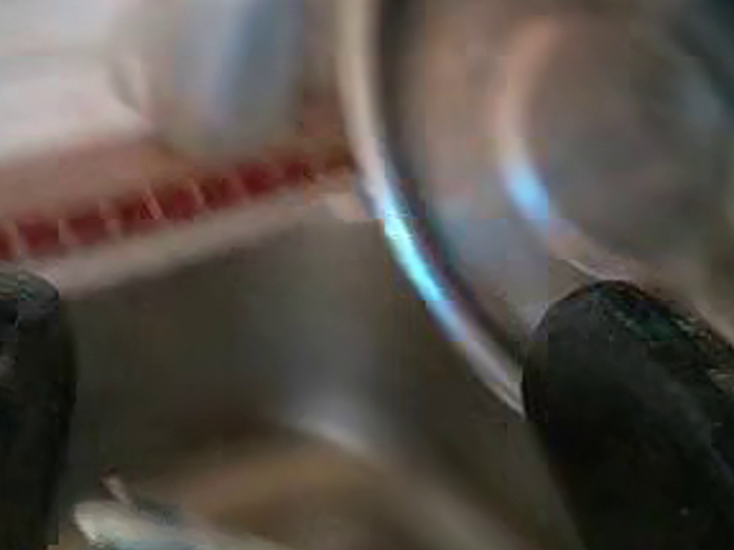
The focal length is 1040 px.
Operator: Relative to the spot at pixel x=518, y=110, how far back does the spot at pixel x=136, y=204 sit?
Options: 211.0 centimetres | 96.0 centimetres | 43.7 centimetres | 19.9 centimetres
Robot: 19.9 centimetres
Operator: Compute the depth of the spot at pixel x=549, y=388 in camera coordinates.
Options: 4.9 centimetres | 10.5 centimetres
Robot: 10.5 centimetres
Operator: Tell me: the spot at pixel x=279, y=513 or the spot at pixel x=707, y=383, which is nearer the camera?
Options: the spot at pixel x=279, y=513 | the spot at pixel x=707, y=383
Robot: the spot at pixel x=707, y=383
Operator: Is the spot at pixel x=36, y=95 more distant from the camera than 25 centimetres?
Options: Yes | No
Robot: Yes
